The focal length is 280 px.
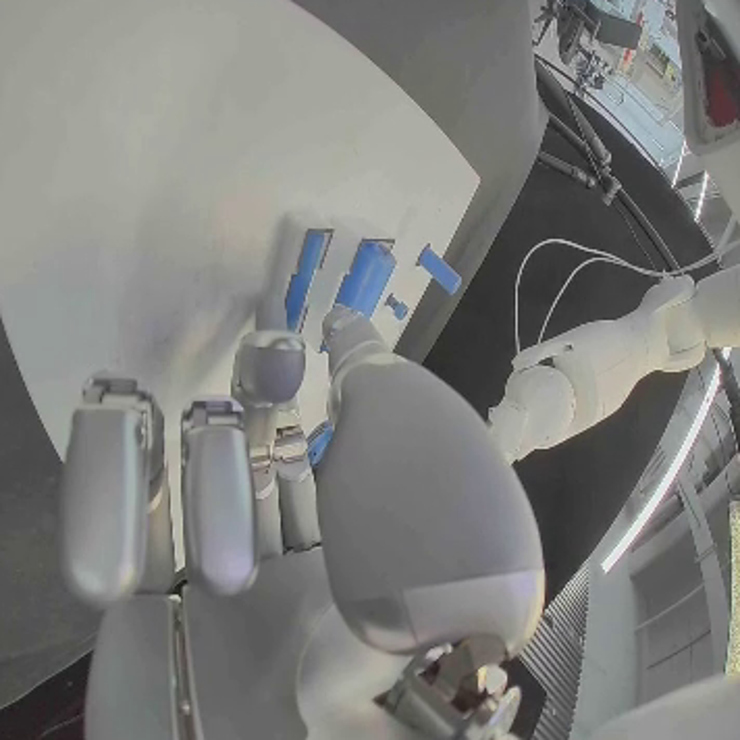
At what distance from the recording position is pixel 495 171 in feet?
1.120

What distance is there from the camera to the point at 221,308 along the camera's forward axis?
11.1 cm

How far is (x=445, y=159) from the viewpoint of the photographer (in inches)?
8.01

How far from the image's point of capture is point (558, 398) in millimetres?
311

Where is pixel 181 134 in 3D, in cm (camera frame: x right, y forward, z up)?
(-5.3, 6.0, 5.8)

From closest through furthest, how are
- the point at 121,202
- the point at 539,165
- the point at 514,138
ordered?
1. the point at 121,202
2. the point at 514,138
3. the point at 539,165

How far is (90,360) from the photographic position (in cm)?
6.6

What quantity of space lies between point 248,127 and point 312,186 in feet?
0.139

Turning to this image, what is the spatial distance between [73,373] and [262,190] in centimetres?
9.1

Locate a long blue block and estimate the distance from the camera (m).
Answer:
(362, 275), 0.149 m

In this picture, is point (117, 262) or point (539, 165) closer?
point (117, 262)

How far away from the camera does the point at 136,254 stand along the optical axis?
0.218ft

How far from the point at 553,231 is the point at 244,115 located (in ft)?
2.546

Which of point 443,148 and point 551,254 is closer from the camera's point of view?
point 443,148

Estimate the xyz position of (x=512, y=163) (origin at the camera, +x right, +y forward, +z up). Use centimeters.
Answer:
(24.5, 39.6, 27.3)

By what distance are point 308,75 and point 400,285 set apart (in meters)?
0.197

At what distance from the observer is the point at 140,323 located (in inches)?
3.12

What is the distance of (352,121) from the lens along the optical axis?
0.366 feet
